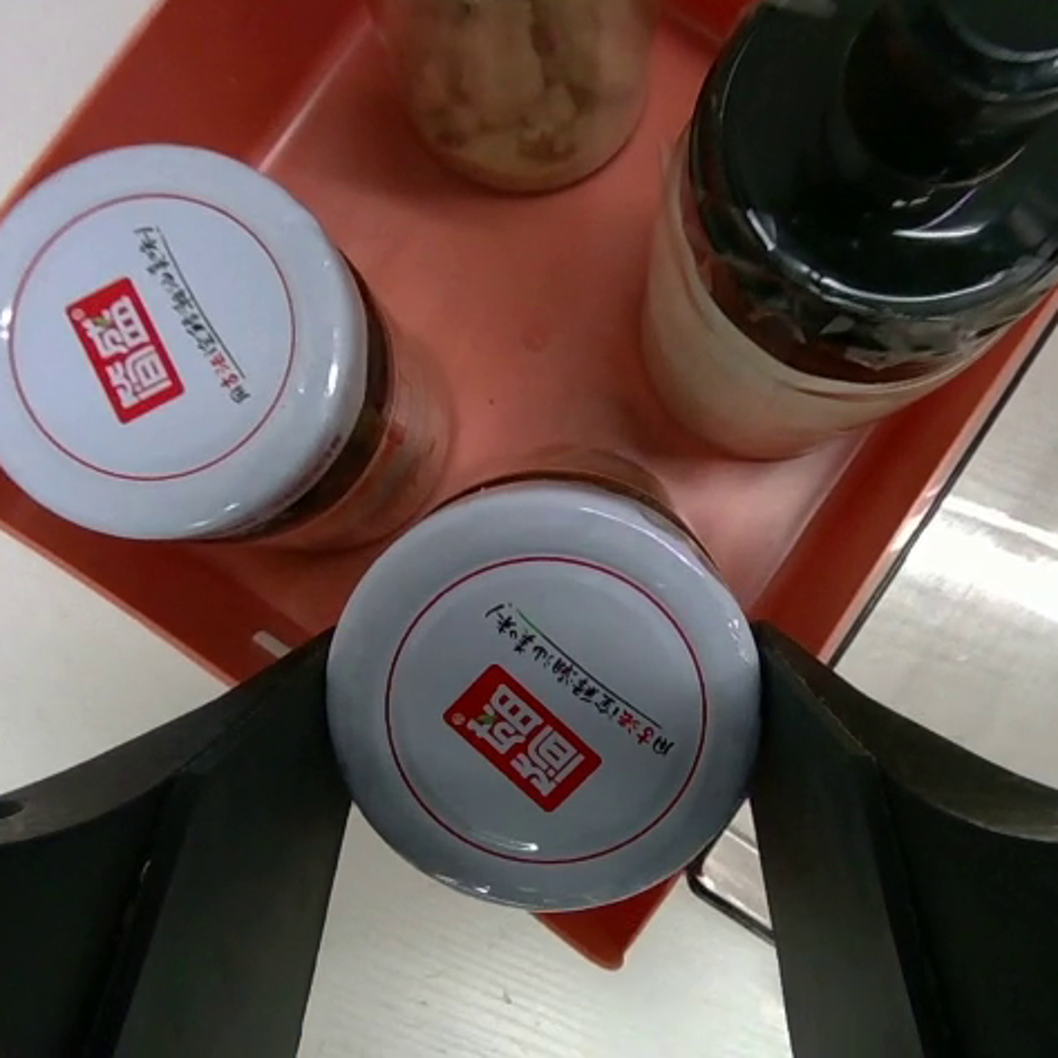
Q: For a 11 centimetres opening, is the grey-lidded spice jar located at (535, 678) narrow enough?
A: Yes
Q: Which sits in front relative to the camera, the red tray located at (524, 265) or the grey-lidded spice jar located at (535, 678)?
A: The grey-lidded spice jar
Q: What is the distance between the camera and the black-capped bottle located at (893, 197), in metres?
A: 0.112 metres
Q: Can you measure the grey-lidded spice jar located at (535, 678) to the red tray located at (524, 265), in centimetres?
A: 14.3 centimetres
